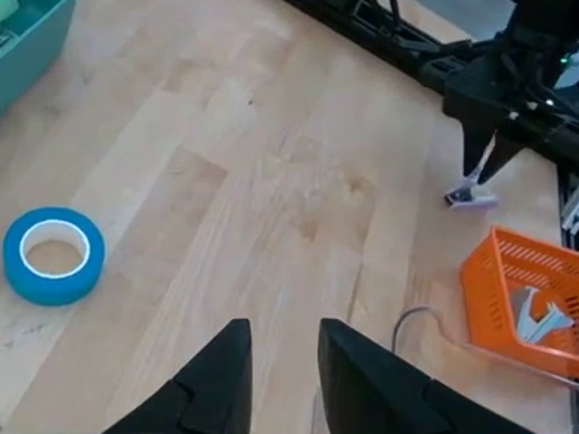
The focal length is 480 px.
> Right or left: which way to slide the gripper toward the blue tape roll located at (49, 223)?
Left, as far as I can tell.
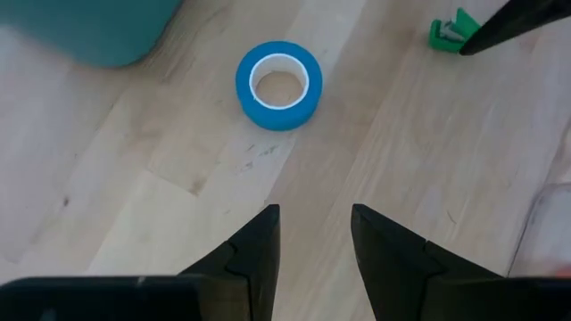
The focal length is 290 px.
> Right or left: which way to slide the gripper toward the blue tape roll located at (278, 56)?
Left, as far as I can tell.
